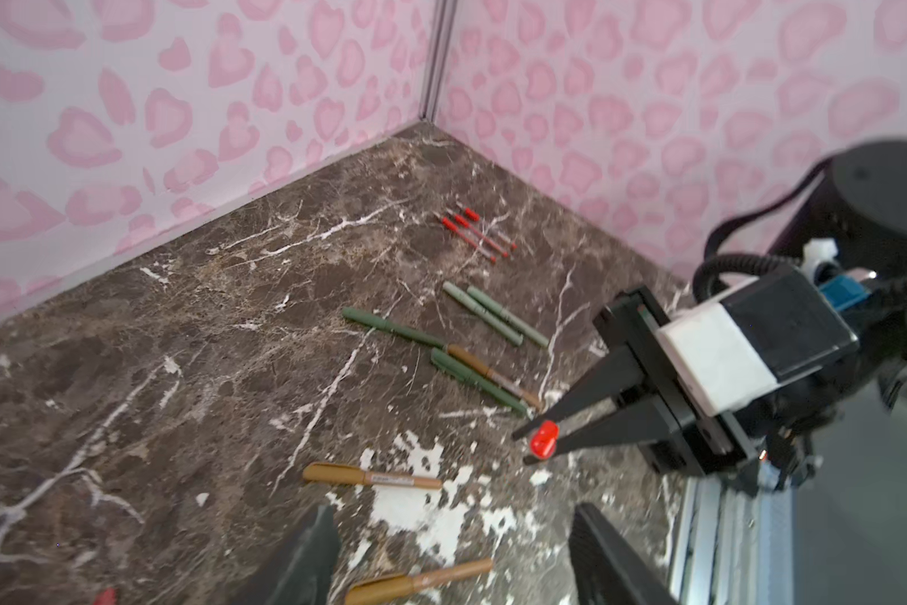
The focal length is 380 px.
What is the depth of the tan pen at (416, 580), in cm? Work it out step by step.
True span ≈ 13.6 cm
Opposite edges: (344, 599), (492, 562)
Span in pixels = √((492 - 344)² + (599 - 562)²) = 153 px
Depth = focal length × true span / span in pixels = 380 × 13.6 / 153 = 33.8 cm
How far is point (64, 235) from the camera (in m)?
0.44
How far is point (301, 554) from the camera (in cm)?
7.4
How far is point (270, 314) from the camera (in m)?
0.48
